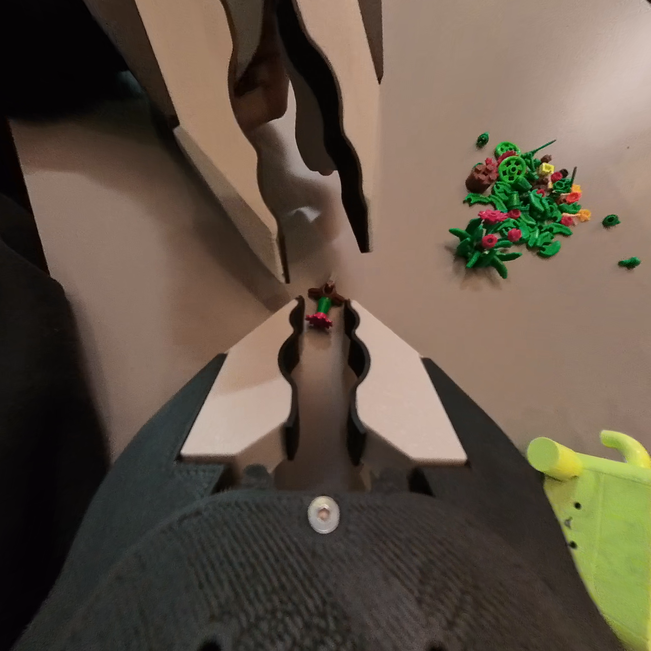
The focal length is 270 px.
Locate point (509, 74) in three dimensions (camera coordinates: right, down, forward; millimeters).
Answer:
(155, -212, 230)

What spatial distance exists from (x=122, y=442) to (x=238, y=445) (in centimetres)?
10.2

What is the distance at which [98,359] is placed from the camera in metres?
0.138

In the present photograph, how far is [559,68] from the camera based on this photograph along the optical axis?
0.238 meters

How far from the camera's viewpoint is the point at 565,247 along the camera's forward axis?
187 mm

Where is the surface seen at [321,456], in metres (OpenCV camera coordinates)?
(-0.002, 0.065, 0.137)

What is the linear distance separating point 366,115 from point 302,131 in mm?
47

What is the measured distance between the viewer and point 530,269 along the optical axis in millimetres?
179

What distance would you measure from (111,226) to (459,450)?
0.659 ft

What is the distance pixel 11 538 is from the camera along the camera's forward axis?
0.295 ft

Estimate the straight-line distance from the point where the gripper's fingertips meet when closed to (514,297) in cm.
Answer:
12.1

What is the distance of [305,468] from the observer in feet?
0.441

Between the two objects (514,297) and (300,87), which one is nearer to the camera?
(300,87)

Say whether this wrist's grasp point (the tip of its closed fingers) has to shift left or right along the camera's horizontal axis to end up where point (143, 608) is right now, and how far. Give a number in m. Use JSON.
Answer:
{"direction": "left", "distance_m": 0.026}

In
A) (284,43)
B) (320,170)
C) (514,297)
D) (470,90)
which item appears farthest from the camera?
(470,90)

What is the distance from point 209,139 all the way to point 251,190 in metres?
0.020

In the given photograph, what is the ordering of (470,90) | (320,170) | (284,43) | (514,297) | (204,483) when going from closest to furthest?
(204,483) → (284,43) → (320,170) → (514,297) → (470,90)

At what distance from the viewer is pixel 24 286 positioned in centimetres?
12.3

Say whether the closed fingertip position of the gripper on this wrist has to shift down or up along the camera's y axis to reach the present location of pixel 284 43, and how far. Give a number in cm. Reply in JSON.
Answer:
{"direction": "up", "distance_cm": 9.3}

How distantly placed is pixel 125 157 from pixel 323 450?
21.2 centimetres

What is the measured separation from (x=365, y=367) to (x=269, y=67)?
0.500ft

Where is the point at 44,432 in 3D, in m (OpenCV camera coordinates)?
(-0.110, 0.042, 0.108)

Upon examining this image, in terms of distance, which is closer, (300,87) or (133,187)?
(300,87)

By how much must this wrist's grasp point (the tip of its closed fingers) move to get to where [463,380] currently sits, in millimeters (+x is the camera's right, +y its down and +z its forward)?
(78, 45, 2)

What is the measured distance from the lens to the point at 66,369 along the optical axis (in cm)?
12.4

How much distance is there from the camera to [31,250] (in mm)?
148
